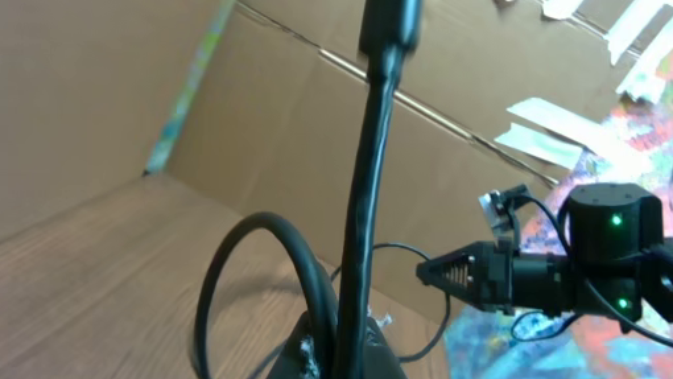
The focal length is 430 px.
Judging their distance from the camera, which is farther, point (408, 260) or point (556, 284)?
point (408, 260)

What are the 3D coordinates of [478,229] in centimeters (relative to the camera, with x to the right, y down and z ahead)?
(33.0, 9.2, 98.9)

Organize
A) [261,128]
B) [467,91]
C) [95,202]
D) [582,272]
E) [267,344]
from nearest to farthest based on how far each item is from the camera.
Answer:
[582,272] → [267,344] → [95,202] → [467,91] → [261,128]

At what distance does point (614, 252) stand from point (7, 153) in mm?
722

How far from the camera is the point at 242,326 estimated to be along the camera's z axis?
742mm

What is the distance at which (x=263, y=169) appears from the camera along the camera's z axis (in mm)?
1026

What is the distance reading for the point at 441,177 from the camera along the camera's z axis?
96.7cm

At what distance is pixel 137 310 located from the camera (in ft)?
2.178

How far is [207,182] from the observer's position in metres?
1.061

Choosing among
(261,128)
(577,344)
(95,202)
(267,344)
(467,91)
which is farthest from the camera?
(577,344)

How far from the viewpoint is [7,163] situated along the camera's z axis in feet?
1.915

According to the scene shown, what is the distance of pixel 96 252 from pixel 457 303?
819mm

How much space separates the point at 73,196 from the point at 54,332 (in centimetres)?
29.1

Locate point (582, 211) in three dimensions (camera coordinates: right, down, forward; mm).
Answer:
(222, 20, 378)

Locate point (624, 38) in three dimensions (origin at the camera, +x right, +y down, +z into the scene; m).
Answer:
(0.583, -0.304, 0.840)

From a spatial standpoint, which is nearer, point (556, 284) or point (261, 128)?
point (556, 284)

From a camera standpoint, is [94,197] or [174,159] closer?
[94,197]

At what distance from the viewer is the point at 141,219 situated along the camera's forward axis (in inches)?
34.10

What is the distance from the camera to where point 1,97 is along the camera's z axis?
519mm

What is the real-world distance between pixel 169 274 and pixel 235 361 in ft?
0.676

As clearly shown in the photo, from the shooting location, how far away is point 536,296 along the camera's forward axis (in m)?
0.415

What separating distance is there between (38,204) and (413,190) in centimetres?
71.7

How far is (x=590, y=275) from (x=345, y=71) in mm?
670
